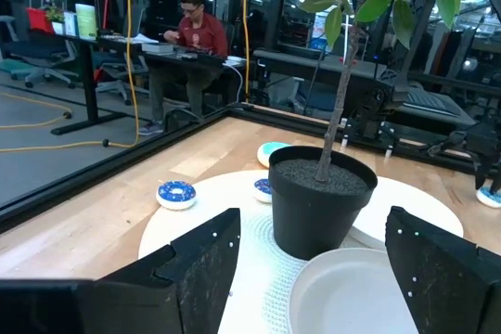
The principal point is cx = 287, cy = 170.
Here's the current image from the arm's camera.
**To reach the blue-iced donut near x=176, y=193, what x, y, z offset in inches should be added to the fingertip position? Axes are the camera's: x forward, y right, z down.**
(11.0, -6.0, 0.4)

